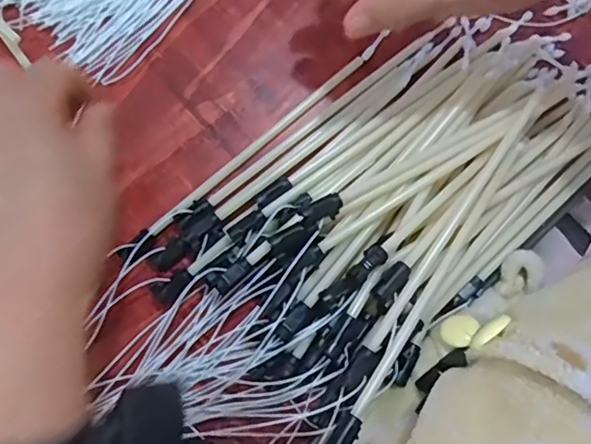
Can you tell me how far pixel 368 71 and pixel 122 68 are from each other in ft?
0.531

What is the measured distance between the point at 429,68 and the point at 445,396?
21.8cm

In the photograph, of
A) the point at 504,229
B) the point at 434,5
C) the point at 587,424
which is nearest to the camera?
the point at 587,424

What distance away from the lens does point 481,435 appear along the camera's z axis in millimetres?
187

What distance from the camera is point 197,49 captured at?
14.37 inches

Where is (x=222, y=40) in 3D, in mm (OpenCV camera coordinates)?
(-49, -122, 369)

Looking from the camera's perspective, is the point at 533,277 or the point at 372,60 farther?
the point at 372,60

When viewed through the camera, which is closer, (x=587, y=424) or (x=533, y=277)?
(x=587, y=424)

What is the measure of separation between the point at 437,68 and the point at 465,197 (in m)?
0.094

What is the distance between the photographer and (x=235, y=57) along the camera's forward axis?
36.5cm

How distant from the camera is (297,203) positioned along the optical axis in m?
0.318

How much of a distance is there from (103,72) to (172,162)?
0.077 meters

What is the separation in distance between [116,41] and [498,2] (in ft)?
0.780

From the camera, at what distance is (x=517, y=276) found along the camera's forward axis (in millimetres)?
318

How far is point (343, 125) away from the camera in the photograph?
356 mm

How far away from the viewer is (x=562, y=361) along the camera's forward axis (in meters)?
0.193

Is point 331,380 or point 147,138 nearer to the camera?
point 331,380

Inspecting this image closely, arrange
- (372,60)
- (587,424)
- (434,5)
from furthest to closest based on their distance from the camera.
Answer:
1. (372,60)
2. (434,5)
3. (587,424)

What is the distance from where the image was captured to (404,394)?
29.6cm

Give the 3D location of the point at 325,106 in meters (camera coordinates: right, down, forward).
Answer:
(0.020, -0.076, 0.361)

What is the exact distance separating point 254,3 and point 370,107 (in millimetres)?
110

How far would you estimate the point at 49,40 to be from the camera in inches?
14.40

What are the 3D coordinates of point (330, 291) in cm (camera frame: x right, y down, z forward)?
(1.9, 3.8, 29.6)
